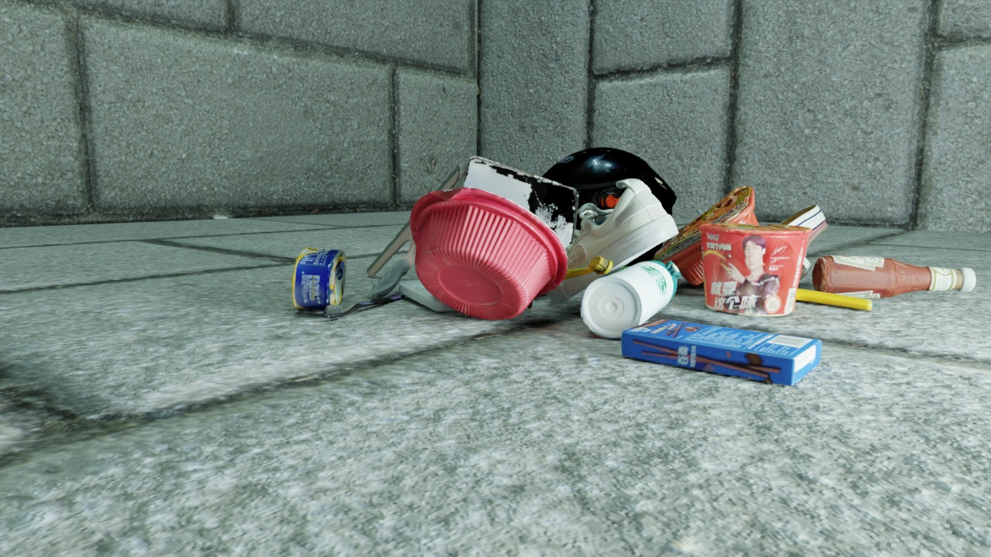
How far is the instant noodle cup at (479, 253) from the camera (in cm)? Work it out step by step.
Opposite edges: (414, 258), (567, 257)
Actual size parallel to the image plane ≈ 17.3 cm
Size in pixels = √((567 - 414)² + (258 - 257)²) = 153 px
Focal length ≈ 710 px
Depth = focal length × actual size / size in pixels = 710 × 17.3 / 153 = 80.3 cm
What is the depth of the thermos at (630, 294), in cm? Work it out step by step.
Opposite edges: (584, 323), (676, 266)
Actual size parallel to the image plane ≈ 12.7 cm
Size in pixels = √((676 - 584)² + (323 - 266)²) = 108 px
Depth = focal length × actual size / size in pixels = 710 × 12.7 / 108 = 83.5 cm
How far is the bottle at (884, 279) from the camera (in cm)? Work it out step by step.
Opposite edges: (812, 275), (976, 281)
Actual size parallel to the image plane ≈ 23.4 cm
Size in pixels = √((976 - 812)² + (281 - 275)²) = 164 px
Depth = focal length × actual size / size in pixels = 710 × 23.4 / 164 = 101.3 cm
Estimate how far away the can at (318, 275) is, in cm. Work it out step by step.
Opposite edges: (317, 249), (317, 309)
Actual size parallel to the image plane ≈ 7.8 cm
Size in pixels = 309 - 249 = 60 px
Depth = focal length × actual size / size in pixels = 710 × 7.8 / 60 = 92.3 cm
